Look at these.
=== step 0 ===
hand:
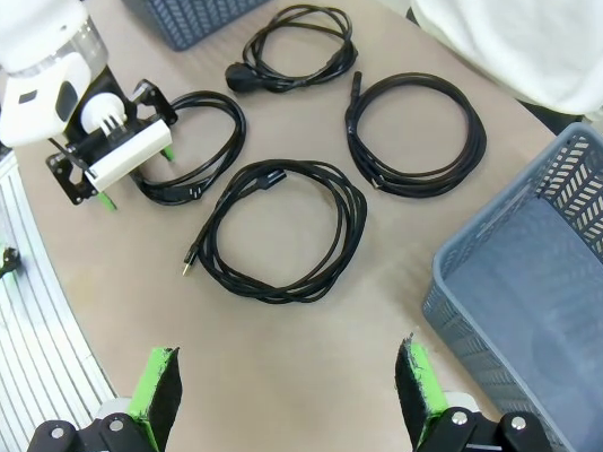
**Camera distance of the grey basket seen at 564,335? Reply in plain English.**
0.353 meters, roughly.

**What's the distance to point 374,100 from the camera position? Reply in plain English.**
0.490 meters, roughly.

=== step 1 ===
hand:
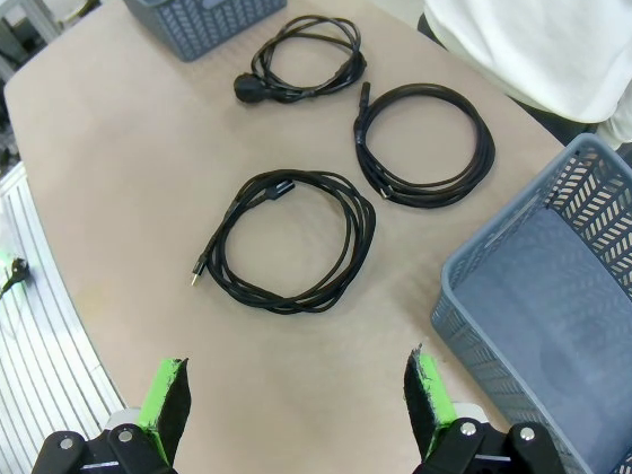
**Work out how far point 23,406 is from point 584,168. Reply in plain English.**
That's roughly 0.869 meters.

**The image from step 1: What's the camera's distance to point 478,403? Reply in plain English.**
0.353 meters.

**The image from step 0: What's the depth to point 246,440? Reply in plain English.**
0.359 meters, roughly.

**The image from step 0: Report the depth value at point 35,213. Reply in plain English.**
Depth: 0.495 meters.

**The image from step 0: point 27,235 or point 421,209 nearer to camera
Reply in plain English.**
Point 421,209 is closer.

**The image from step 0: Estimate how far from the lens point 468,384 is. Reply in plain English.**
The depth is 0.354 meters.

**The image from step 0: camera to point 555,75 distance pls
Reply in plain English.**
Roughly 0.417 meters from the viewpoint.

